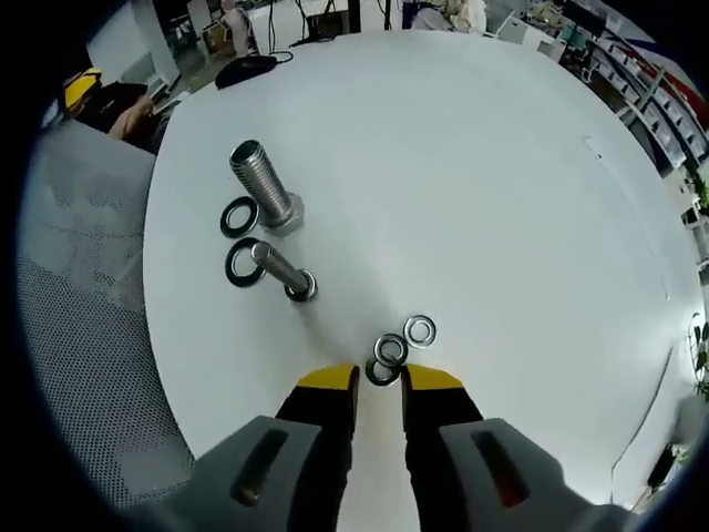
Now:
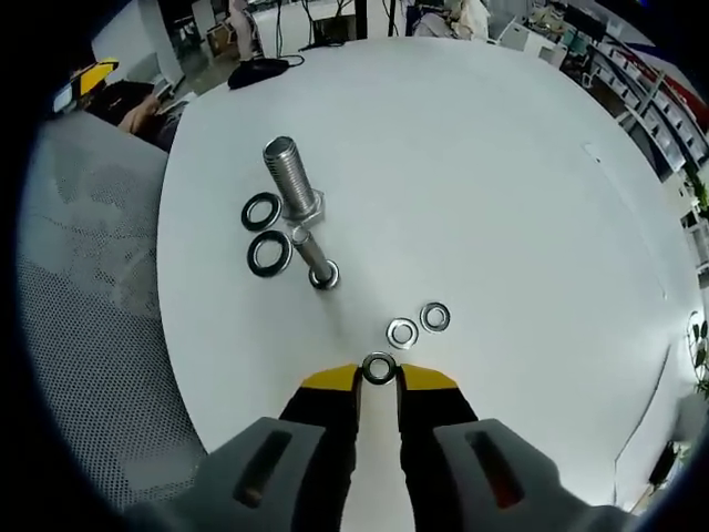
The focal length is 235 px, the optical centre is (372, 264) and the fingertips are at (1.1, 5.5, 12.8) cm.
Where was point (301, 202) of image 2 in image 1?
[278, 207]
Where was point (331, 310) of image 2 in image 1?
[308, 322]
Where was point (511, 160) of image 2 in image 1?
[509, 156]
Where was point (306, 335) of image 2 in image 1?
[283, 347]
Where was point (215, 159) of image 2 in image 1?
[199, 161]
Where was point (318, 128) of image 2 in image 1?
[303, 125]
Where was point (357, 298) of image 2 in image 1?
[337, 307]
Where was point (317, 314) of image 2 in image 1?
[293, 326]
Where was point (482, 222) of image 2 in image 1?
[476, 223]
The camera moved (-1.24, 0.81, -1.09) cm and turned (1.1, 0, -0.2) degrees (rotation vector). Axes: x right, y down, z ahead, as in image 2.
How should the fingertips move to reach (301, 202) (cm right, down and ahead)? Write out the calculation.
In image 1: (278, 207)
Lens distortion: too large to triangulate
Depth ≈ 14.1 cm
Right of the camera ≈ -4.5 cm
Down from the camera ≈ -4.0 cm
From the fingertips = (right, down, depth) − fingertips = (-4.5, -4.0, 14.1) − (1.1, 5.5, 12.8) = (-5.6, -9.5, 1.3) cm
Would closing now pinch that exact spot? no
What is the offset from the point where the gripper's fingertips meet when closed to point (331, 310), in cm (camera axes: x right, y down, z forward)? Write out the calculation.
In image 1: (308, 322)
Lens distortion: small
With the camera's turn undone = (308, 322) rotated by (-1.1, 0, 0.2) degrees = (307, 327)
Parallax in x = 307 − 331 = -24 px
Pixels from centre = 307 − 372 = -65 px
Depth = (focal length × move right − pixels from centre × move ahead) ÷ parallax = (235 × (-1.24) − (-65) × (-1.09)) ÷ (-24) = (-291.4 − 70.85) ÷ (-24) = -362.25 ÷ (-24) = 15.1 cm
Right of the camera = (x − centre x) × depth ÷ focal length = (331 − 372) × 15.1 ÷ 235 = -2.6 cm
Down from the camera = (y − centre y) × depth ÷ focal length = (310 − 264) × 15.1 ÷ 235 = 3.0 cm
From the fingertips = (right, down, depth) − fingertips = (-2.6, 3.0, 15.1) − (1.1, 5.5, 12.8) = (-3.7, -2.5, 2.3) cm
Would closing now pinch that exact spot? no
